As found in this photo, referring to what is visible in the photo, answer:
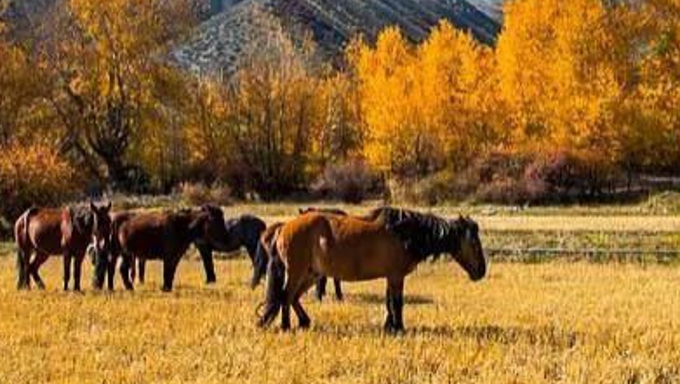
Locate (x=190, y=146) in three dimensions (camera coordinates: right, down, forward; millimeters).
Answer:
(-9224, -2897, 65182)

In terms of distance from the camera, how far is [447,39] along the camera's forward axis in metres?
64.4

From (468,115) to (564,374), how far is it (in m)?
48.7

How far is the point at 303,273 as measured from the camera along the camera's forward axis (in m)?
13.5

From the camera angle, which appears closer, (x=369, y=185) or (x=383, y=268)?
(x=383, y=268)

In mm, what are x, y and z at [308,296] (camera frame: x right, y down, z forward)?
(-509, 1779, 18055)

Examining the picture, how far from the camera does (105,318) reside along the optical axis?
15.0 metres

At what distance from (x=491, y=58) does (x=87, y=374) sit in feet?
173

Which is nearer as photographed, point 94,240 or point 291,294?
point 291,294

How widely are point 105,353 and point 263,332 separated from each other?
83.9 inches

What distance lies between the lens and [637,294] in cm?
1644

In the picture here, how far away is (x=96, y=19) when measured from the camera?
59669mm

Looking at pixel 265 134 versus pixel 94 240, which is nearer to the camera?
pixel 94 240

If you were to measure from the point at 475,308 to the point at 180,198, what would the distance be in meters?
38.3

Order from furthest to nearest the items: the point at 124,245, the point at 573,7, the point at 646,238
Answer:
the point at 573,7 > the point at 646,238 > the point at 124,245

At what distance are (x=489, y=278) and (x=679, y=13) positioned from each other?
44108 millimetres

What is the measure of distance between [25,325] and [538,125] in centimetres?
4180

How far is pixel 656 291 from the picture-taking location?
666 inches

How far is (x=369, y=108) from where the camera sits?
62779 millimetres

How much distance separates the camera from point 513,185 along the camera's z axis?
158 feet

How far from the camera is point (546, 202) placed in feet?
157

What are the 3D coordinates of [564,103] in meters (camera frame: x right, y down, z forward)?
(11.22, -4.40, 50.17)

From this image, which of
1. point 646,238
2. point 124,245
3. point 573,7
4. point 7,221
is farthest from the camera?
point 573,7
